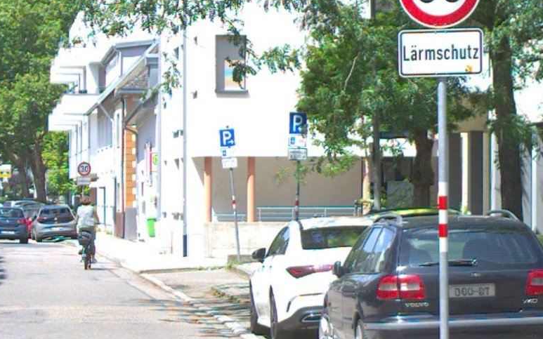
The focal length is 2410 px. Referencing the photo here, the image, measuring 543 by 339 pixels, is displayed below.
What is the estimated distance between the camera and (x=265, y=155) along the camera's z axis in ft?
213

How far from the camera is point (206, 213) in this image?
6535 centimetres

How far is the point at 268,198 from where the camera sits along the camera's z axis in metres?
65.1

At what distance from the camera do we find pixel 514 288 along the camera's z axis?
763 inches

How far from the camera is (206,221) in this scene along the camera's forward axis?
65360 millimetres

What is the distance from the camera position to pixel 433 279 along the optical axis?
19.3 m
